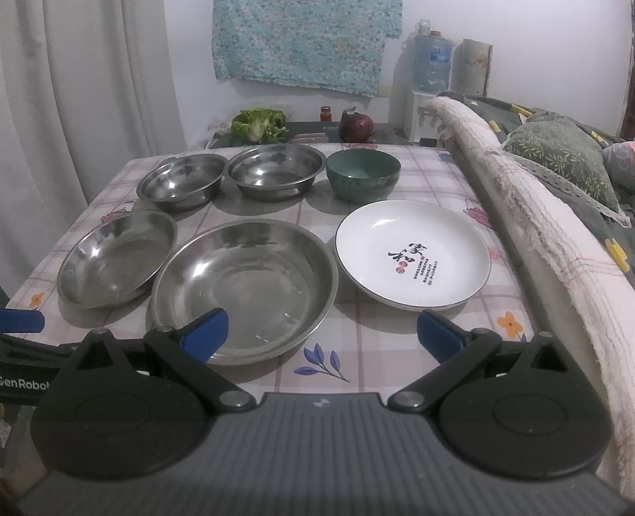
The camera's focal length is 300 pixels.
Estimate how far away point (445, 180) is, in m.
0.52
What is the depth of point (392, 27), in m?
1.63
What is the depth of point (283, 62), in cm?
186.3
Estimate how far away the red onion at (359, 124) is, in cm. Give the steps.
Actual span ≈ 9.0 cm
Edge pixels: (339, 124), (373, 124)
Span in the image = 373 - 339 = 34 px
Distance = focal length · actual span / span in the image = 300 · 9.0 / 34 = 79.4 cm
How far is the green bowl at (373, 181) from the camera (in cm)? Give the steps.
Actual span ≈ 10.4 cm
Edge pixels: (327, 176), (399, 176)
Span in the image = 399 - 327 = 72 px
Distance = focal length · actual span / span in the image = 300 · 10.4 / 72 = 43.3 cm
